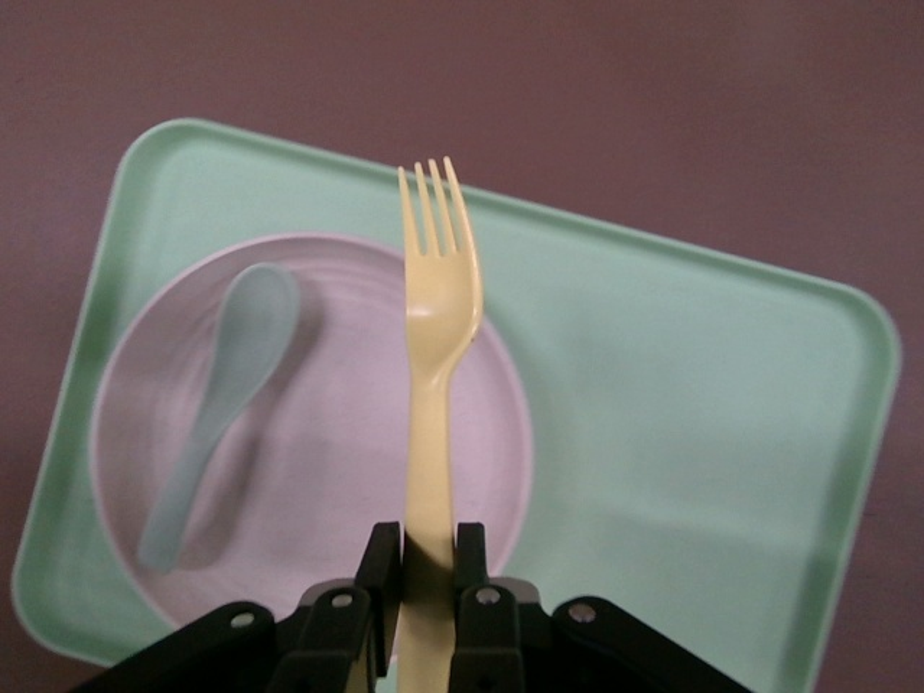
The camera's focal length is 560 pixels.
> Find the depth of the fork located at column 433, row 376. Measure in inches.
Looks like 6.2in.
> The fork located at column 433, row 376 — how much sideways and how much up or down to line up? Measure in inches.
0.1in to the right and 2.1in up to line up with the fork located at column 433, row 376.
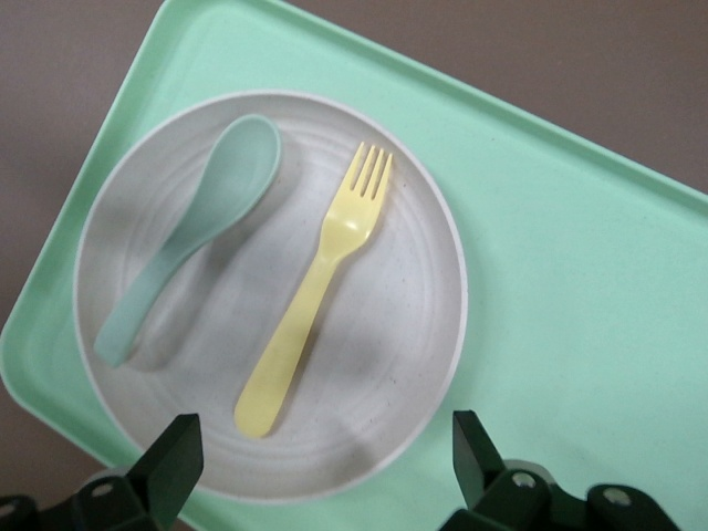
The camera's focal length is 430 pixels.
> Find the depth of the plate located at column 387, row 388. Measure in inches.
Looks like 8.5in.
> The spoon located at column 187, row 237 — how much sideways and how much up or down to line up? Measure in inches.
2.9in to the left and 2.7in up to line up with the spoon located at column 187, row 237.
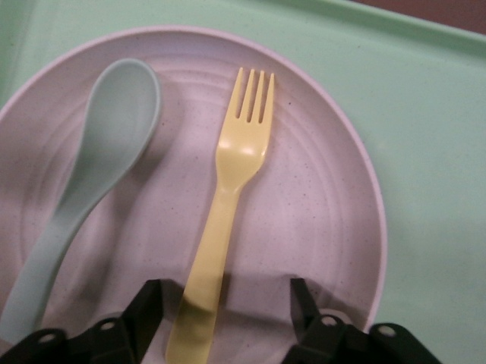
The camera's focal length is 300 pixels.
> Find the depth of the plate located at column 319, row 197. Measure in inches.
Looks like 5.9in.
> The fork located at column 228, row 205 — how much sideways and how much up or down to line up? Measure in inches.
0.1in to the right and 2.0in up to line up with the fork located at column 228, row 205.
